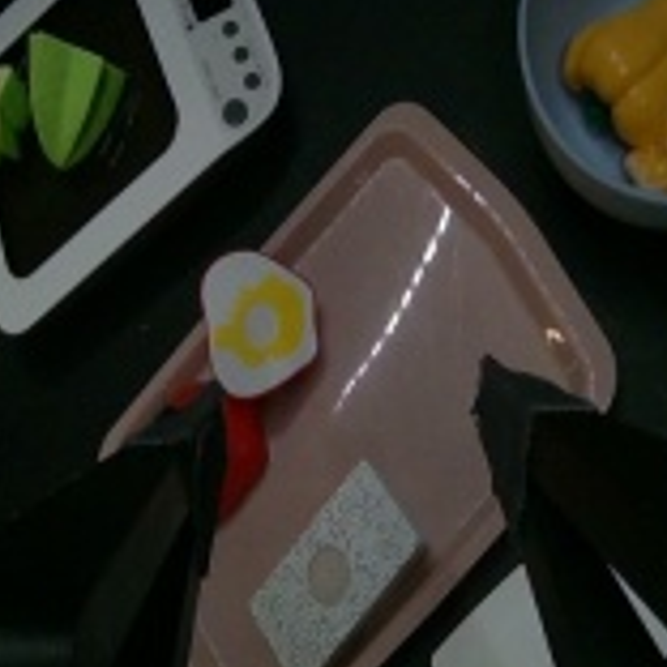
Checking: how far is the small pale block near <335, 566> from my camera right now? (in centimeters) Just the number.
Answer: 27.2
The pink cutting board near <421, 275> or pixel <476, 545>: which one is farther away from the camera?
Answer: pink cutting board near <421, 275>
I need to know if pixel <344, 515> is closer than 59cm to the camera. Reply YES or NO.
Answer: YES
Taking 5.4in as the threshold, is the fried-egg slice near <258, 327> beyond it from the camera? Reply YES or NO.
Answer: YES
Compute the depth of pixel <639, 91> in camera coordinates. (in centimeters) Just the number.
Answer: 26.3
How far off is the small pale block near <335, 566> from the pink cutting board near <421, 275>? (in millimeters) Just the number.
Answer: 105
